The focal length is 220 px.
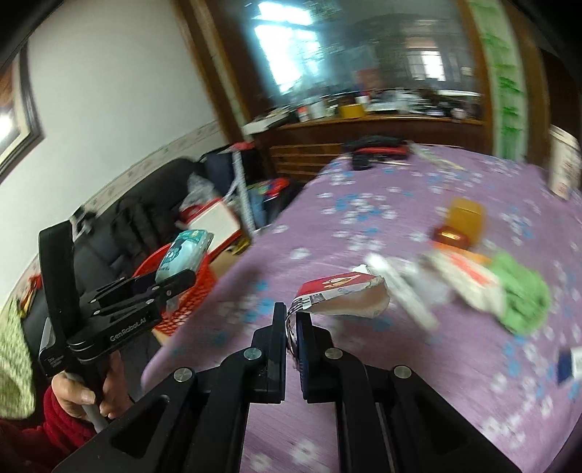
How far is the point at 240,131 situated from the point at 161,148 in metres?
0.573

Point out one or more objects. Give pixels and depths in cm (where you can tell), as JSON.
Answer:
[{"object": "tissue pack", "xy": [184, 255], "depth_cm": 21.3}, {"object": "basket", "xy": [189, 287]}, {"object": "yellow-orange wrapper", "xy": [462, 222], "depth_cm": 24.2}]

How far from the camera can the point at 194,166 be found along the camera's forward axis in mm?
1223

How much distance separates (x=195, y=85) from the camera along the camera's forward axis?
1.252 m

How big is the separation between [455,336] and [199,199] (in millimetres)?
1195

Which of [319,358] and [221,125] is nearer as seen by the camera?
[319,358]

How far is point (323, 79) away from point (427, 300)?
44.03 inches

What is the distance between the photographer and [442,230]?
0.845ft

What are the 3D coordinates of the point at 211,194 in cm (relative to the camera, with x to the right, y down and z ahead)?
(-40.6, -30.6, 112.4)

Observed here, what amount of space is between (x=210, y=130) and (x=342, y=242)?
1.602m

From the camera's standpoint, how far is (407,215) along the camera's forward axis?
35.4 centimetres

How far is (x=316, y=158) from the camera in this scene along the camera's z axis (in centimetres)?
101.4

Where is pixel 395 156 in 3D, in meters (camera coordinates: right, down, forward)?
(0.309, -0.268, 0.540)

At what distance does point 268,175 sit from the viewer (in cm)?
134.6

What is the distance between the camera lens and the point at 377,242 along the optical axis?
1.079ft

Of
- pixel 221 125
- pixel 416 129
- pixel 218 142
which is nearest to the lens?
pixel 416 129

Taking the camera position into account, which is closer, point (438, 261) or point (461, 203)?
point (438, 261)

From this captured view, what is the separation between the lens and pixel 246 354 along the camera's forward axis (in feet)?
0.255
